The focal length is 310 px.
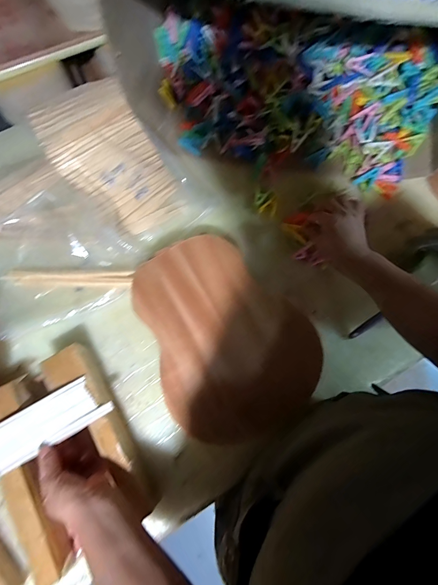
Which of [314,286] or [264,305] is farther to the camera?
[314,286]

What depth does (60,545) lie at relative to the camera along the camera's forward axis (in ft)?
1.392

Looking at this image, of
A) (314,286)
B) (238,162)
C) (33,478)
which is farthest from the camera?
(238,162)

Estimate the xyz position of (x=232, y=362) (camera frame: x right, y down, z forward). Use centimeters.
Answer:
(2.0, 10.9, 47.3)

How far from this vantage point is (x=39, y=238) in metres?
0.585

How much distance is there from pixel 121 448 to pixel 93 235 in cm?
37.4

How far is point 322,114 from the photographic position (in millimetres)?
652

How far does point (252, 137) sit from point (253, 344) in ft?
1.386

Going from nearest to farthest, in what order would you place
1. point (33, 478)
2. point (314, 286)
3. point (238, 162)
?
1. point (33, 478)
2. point (314, 286)
3. point (238, 162)

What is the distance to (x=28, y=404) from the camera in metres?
0.467

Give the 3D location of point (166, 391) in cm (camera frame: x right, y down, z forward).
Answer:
(-7.8, 14.8, 45.8)

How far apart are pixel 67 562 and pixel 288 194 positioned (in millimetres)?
701

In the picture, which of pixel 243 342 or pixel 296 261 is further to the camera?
pixel 296 261

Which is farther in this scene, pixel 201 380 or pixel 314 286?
pixel 314 286

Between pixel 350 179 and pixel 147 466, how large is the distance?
65.5 centimetres

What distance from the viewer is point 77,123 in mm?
550

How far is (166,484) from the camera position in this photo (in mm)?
475

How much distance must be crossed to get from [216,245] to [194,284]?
7.9 cm

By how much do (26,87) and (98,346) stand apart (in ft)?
2.206

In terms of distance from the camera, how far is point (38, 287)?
0.562m

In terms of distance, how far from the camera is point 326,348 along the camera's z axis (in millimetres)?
535

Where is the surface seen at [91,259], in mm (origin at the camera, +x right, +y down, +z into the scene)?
(-239, -61, 571)

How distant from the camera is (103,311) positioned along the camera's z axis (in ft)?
1.780
